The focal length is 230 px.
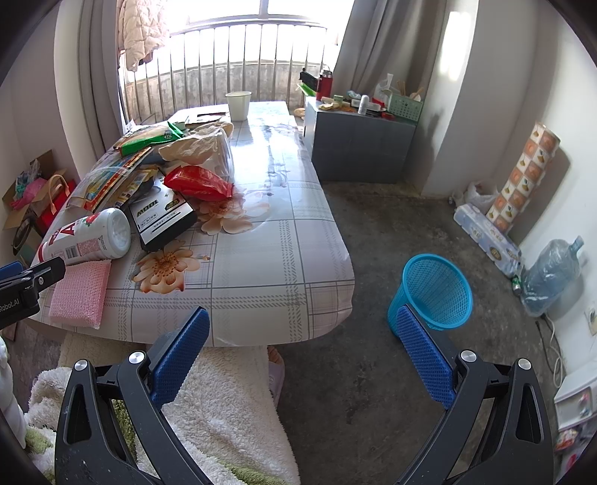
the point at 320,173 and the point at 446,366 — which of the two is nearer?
the point at 446,366

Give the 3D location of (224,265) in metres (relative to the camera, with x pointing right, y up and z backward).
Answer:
(-0.076, -0.024, -0.227)

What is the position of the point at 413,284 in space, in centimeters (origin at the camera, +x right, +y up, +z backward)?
(39.5, -14.2, -71.1)

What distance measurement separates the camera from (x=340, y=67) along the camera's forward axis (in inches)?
39.88

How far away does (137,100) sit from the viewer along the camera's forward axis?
1.683 m

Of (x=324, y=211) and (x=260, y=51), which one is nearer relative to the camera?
(x=324, y=211)

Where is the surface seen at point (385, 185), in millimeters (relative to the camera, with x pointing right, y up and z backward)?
(512, 339, -1272)

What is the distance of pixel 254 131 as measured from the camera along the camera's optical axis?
1.627 feet

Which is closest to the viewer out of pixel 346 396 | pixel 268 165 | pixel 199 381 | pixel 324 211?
pixel 199 381

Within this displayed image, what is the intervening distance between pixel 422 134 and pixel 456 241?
26.15 inches

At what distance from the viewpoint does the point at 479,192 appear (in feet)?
3.726

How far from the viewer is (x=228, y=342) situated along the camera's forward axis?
194 millimetres

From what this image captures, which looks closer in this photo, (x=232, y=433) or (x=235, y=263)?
(x=232, y=433)

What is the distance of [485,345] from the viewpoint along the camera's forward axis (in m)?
0.607

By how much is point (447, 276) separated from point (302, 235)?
590 mm

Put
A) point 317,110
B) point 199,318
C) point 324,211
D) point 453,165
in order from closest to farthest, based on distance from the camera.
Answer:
1. point 199,318
2. point 324,211
3. point 317,110
4. point 453,165

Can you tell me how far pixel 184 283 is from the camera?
0.685 feet

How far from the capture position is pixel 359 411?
19.46 inches

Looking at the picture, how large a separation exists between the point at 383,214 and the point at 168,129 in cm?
98.4

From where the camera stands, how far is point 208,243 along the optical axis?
0.245 m

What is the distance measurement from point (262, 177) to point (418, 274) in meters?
0.590

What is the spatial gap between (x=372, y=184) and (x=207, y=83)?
1.906m

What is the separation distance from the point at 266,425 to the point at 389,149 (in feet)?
4.194
